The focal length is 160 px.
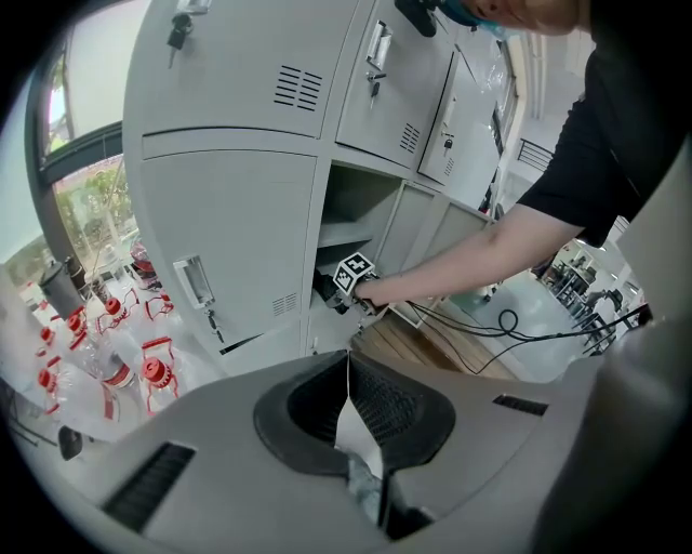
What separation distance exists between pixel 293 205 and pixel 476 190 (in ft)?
3.46

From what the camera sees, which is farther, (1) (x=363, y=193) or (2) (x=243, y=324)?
(1) (x=363, y=193)

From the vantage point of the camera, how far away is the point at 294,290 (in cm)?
41.1

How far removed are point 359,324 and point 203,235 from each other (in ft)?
2.61

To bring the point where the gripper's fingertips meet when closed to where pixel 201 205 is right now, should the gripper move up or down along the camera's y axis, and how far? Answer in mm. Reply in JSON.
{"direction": "up", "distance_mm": 153}

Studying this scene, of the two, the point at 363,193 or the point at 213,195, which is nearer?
the point at 213,195

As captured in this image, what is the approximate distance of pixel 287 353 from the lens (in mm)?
576

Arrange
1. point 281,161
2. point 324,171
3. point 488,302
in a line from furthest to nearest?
point 488,302
point 324,171
point 281,161

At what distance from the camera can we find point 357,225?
609 millimetres

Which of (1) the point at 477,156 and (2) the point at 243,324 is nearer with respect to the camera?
(2) the point at 243,324

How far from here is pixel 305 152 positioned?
22.7cm

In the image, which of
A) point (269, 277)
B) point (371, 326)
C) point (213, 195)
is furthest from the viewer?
point (371, 326)

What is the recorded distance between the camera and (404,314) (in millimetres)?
580

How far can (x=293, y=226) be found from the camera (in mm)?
302

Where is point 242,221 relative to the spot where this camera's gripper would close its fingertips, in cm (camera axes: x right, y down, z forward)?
(-17.6, -14.2, 12.1)

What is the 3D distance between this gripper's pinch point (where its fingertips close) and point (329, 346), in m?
0.77

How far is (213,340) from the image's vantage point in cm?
31.3

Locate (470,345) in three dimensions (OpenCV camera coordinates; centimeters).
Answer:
(87.3, 49.3, 93.3)

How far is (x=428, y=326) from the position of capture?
3.342 ft

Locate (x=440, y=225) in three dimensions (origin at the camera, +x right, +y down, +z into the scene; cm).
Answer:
(25.6, -13.7, 39.9)

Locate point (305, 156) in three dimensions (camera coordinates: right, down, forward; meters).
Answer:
(-0.069, -0.199, 0.232)

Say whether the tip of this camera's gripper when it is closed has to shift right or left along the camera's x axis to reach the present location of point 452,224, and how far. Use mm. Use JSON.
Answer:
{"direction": "right", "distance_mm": 273}

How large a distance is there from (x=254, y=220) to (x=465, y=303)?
4.892 feet

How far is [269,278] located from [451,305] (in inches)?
50.23

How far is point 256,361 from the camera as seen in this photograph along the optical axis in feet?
1.59

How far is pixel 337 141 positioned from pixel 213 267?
0.31 m

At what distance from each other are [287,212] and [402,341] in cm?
99.6
